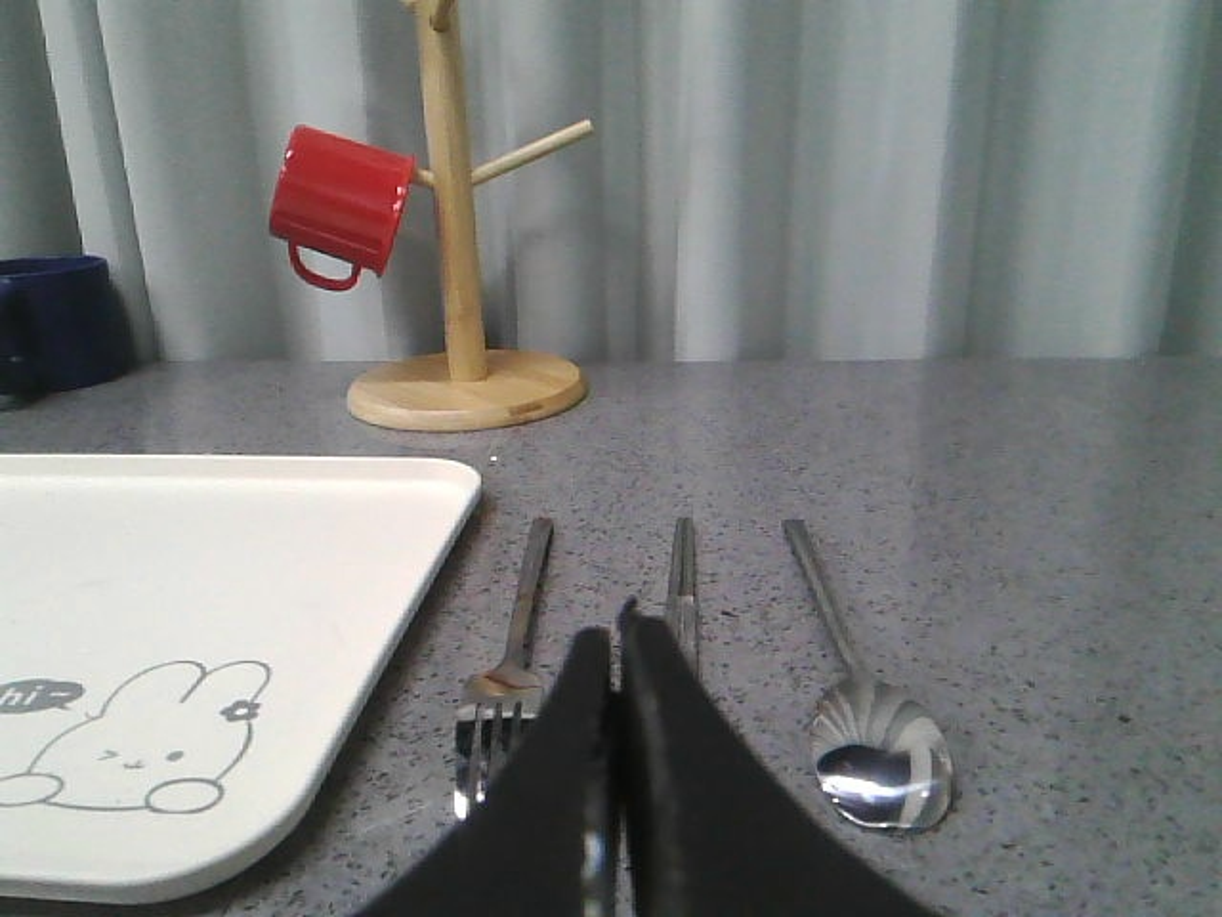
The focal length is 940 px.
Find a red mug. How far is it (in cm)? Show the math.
Position in the image: (340, 190)
Opposite edges: (274, 195), (397, 231)
Size in pixels = sqrt((397 - 274)^2 + (231 - 195)^2) = 128 px
Real size: about 6.8 cm
Depth = focal length * real size / size in pixels = 940 * 6.8 / 128 = 49.9 cm
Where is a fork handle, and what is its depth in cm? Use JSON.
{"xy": [541, 530], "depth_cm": 41.0}
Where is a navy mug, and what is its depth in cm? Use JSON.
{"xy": [65, 333], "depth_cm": 62.5}
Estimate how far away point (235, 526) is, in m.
0.420
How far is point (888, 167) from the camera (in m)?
0.623
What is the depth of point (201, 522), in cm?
42.2
